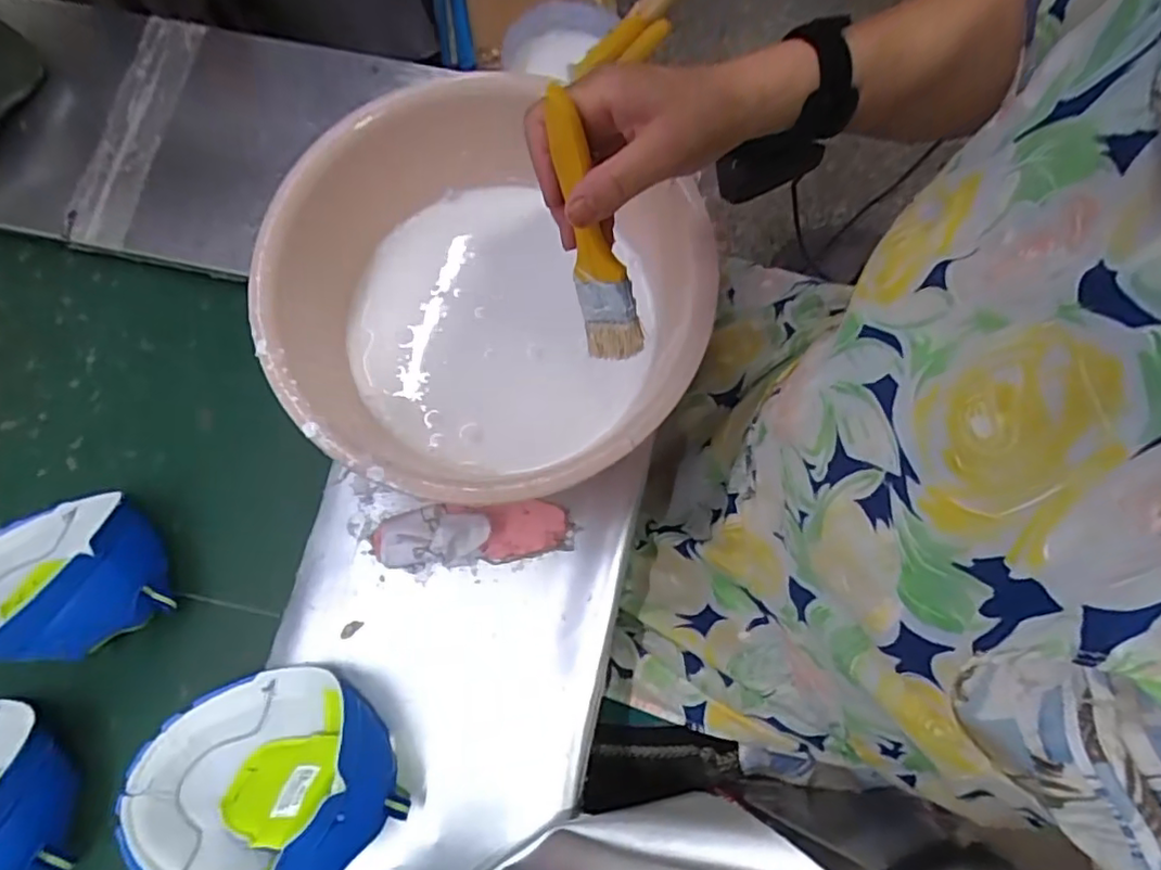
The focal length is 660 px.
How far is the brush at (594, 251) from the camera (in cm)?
37.5
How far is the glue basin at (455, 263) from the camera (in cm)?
48.5
